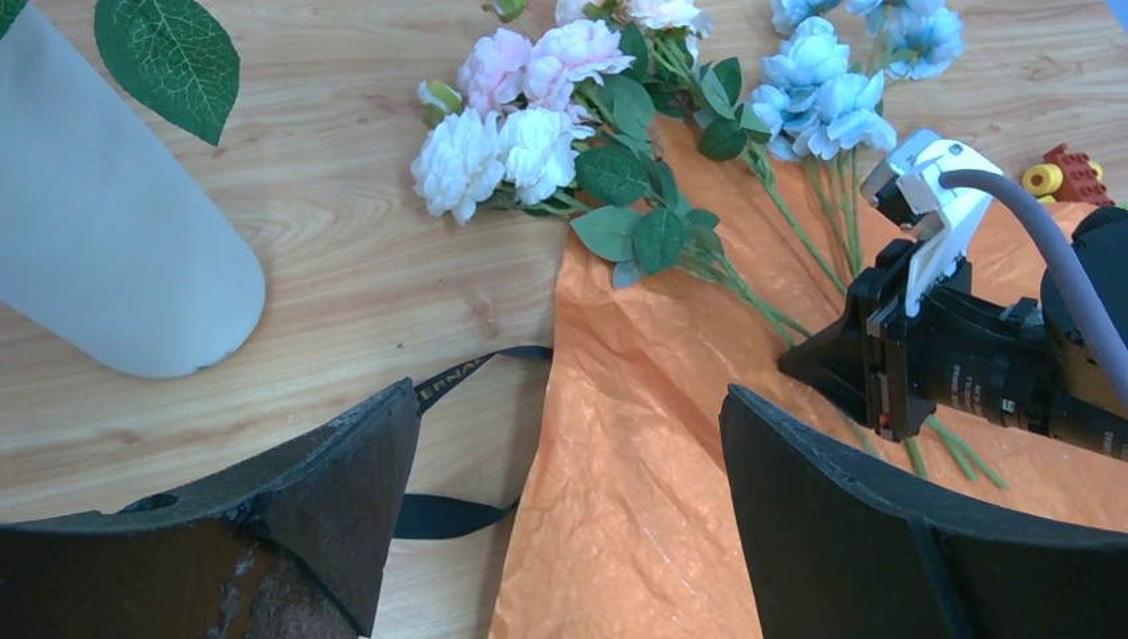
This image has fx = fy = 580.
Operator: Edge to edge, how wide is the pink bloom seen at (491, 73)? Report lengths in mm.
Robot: 41 millimeters
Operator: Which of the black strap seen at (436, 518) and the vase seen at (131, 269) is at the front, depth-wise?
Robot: The vase
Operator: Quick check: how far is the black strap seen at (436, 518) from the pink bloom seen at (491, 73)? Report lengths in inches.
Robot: 11.1 inches
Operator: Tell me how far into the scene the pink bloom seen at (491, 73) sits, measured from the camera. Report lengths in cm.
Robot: 37.9 centimeters
